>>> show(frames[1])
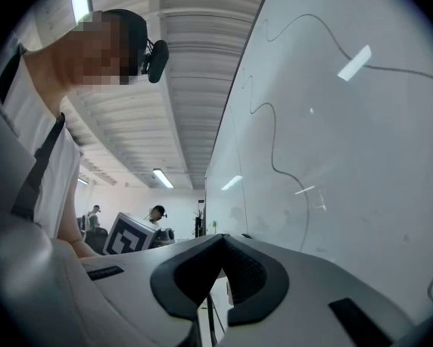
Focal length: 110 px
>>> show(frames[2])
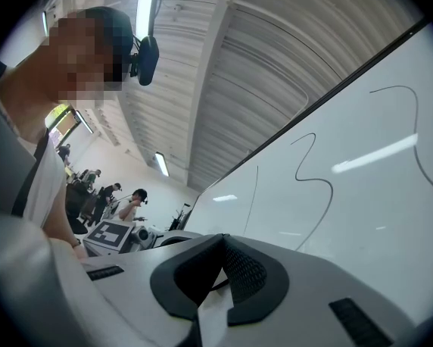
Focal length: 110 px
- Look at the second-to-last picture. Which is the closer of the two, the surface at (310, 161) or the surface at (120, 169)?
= surface at (310, 161)
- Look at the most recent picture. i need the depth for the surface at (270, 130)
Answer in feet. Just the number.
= 5.5
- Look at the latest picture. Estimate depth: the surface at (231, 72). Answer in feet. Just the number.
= 3.9
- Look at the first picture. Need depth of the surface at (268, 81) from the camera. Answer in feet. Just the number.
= 0.5
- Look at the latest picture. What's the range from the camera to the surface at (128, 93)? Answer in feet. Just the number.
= 6.6
